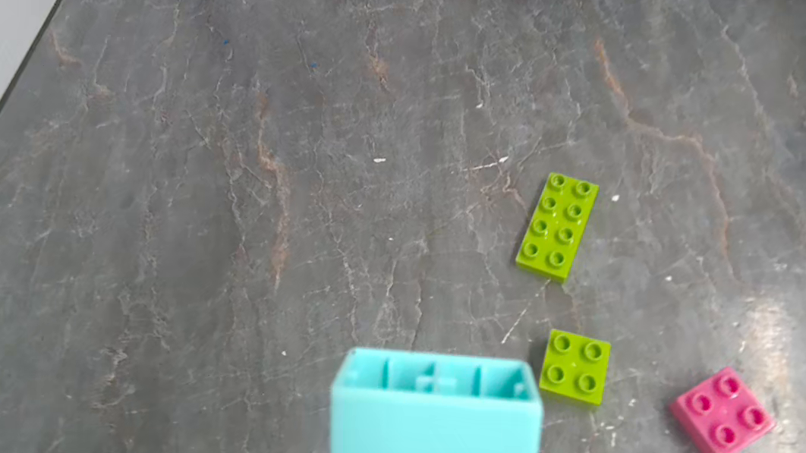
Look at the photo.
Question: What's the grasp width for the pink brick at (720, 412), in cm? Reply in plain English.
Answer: Measured across, the pink brick at (720, 412) comes to 3.5cm.

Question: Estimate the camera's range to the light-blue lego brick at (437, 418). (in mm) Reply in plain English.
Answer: From the lens, the light-blue lego brick at (437, 418) is about 77mm away.

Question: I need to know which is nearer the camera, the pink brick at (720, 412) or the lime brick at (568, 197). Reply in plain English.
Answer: In this photo, of the pink brick at (720, 412) and the lime brick at (568, 197), the one closer to the camera is the pink brick.

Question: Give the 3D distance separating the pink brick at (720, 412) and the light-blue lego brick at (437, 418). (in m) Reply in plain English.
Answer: Measured point to point, the pink brick at (720, 412) and the light-blue lego brick at (437, 418) are 0.228m apart.

